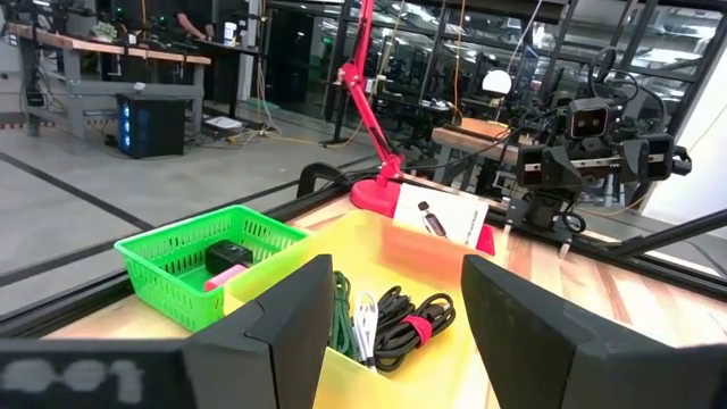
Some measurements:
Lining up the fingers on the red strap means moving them 1.7 in right and 6.6 in down.
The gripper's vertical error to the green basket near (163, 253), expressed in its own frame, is 4.3 in down.
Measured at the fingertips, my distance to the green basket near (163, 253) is 12.8 in.
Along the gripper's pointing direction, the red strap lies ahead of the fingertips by 7.5 in.
